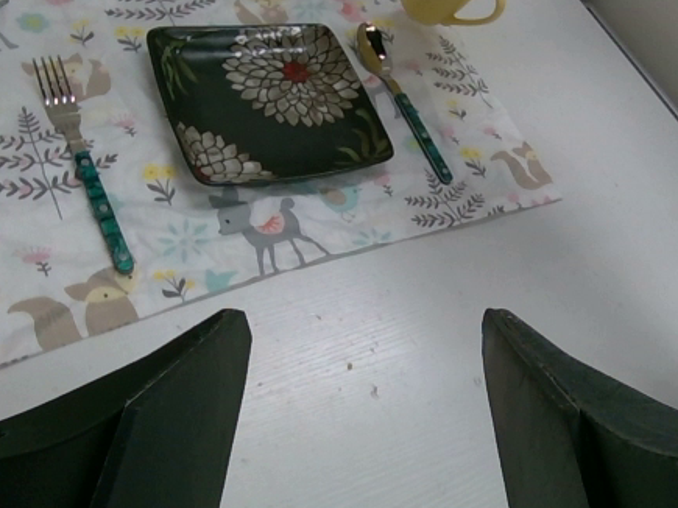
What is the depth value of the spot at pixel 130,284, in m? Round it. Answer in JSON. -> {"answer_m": 0.47}
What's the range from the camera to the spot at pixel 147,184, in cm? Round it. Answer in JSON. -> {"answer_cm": 51}
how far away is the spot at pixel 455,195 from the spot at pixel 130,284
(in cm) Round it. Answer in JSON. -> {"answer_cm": 31}
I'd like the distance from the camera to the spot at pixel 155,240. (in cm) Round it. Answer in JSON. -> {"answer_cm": 49}
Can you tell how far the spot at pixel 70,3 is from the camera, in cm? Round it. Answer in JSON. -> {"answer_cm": 60}
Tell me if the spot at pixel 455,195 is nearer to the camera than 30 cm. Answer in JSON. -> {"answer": false}
